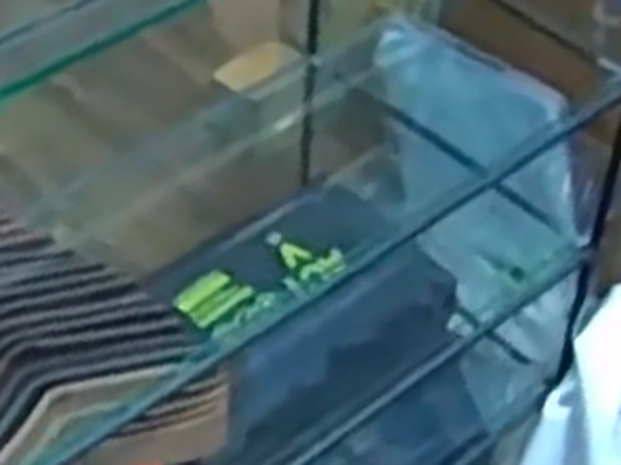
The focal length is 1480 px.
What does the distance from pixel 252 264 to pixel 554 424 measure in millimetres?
305

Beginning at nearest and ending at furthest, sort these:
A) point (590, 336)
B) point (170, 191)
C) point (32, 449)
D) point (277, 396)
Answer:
point (32, 449) → point (277, 396) → point (590, 336) → point (170, 191)

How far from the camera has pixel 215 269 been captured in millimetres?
1271

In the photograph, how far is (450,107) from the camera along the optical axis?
4.825 ft

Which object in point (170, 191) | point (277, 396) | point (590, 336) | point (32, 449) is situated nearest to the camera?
point (32, 449)

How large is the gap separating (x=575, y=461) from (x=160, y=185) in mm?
662

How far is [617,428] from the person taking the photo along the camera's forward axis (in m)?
1.37

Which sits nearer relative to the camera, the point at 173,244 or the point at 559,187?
the point at 559,187

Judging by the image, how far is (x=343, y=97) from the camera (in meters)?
1.45

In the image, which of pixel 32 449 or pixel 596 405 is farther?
pixel 596 405

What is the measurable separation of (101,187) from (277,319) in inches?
24.16

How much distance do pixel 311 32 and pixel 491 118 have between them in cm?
20.4

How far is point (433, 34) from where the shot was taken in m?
1.39

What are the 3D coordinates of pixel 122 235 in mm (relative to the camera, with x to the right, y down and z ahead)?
(-242, 4, 1911)

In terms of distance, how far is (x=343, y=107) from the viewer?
1.47 metres

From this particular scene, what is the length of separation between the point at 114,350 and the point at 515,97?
1.923 ft

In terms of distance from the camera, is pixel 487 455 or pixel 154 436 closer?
pixel 154 436

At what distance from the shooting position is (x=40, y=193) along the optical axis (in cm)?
185.1

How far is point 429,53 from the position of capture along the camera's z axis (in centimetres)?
142.2

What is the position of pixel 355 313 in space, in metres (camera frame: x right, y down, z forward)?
(0.038, 0.068, 1.256)

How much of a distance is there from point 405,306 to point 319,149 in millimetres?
388

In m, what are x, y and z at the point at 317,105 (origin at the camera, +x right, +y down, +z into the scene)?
(0.007, -0.125, 1.464)

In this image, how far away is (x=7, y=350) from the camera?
98.9 centimetres
